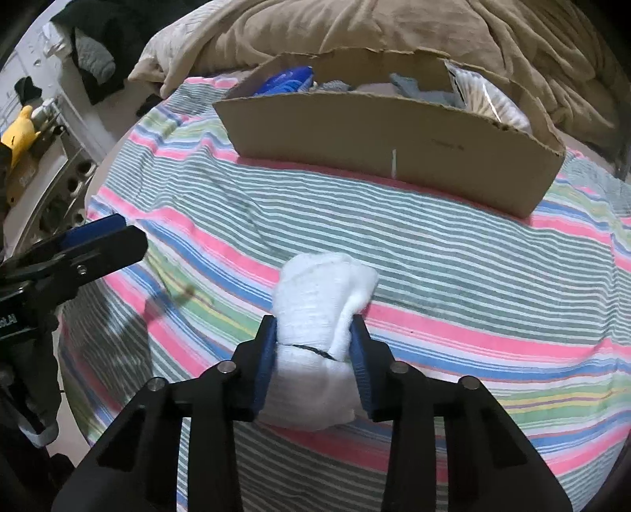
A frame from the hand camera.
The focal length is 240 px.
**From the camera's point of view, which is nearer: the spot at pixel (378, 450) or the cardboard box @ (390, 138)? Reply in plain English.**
The spot at pixel (378, 450) is nearer the lens.

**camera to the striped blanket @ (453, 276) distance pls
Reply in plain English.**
Roughly 123 millimeters from the viewpoint.

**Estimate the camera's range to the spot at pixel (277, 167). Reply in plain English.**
Somewhere near 188 millimeters.

